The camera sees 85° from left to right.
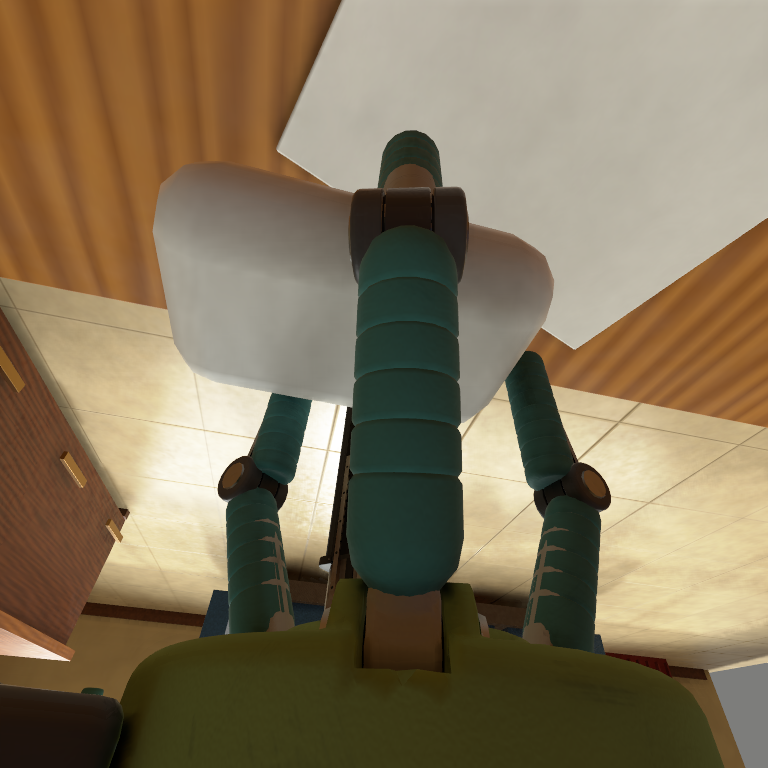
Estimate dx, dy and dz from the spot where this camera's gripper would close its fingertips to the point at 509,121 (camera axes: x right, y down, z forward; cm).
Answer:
(6.5, -13.5, 11.5)

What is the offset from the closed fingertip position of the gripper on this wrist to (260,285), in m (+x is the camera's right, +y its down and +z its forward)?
(-0.036, -0.004, -0.036)

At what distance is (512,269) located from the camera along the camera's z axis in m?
0.097

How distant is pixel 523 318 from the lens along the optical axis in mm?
101

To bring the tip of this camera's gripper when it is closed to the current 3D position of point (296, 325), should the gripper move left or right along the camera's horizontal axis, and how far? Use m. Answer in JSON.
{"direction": "left", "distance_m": 0.030}

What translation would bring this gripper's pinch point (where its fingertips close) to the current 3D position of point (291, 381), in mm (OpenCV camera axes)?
(-34, 18, -12)

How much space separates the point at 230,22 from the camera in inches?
8.88

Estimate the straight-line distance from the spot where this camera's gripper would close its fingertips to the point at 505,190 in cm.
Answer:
19.4

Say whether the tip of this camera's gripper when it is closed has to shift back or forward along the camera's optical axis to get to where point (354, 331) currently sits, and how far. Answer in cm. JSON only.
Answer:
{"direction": "back", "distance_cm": 2.7}

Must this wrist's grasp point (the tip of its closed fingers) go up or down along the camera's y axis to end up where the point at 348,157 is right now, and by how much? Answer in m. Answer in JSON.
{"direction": "up", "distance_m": 0.125}

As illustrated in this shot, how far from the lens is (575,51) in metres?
0.221

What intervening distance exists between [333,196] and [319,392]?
0.053 meters

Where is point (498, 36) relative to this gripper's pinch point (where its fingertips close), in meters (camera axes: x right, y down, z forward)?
(0.051, -0.162, 0.087)

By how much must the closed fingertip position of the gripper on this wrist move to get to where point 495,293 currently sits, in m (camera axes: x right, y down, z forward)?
(0.017, -0.003, -0.035)

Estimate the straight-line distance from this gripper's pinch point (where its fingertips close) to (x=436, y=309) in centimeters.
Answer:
8.0

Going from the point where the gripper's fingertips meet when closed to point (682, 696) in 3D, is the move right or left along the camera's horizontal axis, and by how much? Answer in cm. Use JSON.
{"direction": "right", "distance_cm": 2.4}

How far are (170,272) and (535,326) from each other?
88 millimetres

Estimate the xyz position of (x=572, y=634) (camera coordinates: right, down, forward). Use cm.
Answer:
(3.8, 5.0, 8.4)

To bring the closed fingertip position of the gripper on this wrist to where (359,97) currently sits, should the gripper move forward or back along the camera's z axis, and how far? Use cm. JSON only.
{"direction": "forward", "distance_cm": 11.0}
